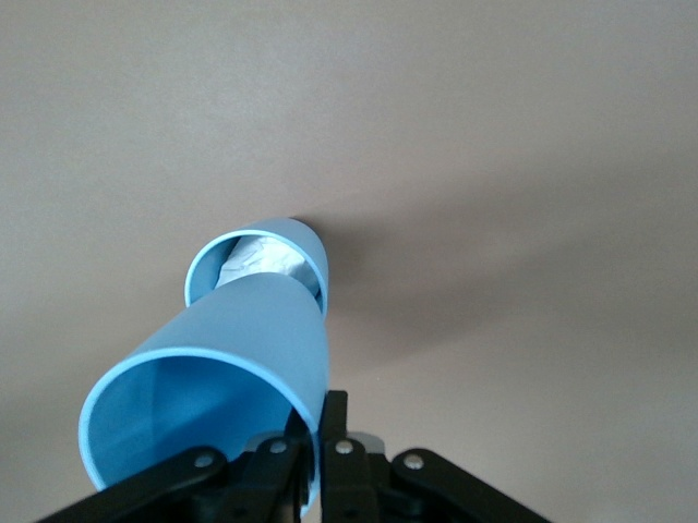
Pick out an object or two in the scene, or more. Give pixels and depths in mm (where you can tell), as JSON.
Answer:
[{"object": "standing cup", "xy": [253, 265]}, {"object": "held cup", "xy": [224, 376], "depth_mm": 208}]

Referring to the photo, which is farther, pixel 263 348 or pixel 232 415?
pixel 232 415

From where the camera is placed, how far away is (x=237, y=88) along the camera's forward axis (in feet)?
0.99

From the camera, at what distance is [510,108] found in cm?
29.9

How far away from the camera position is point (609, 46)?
0.939 feet

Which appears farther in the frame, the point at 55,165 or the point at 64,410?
the point at 64,410

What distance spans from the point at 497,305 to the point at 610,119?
6.22 inches

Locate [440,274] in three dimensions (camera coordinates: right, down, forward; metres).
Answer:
(0.070, 0.009, 0.334)

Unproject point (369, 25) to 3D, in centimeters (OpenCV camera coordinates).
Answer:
(1.2, -16.4, 28.8)

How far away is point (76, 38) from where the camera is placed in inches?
11.68

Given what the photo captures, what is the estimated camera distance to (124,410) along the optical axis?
5.89 inches

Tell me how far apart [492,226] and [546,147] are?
68mm

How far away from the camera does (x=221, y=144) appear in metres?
0.31

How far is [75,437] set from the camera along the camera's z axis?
38.8cm

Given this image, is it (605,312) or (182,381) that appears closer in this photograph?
(182,381)

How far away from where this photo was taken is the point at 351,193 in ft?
1.05

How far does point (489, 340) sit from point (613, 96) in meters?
0.20

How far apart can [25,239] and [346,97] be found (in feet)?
0.92
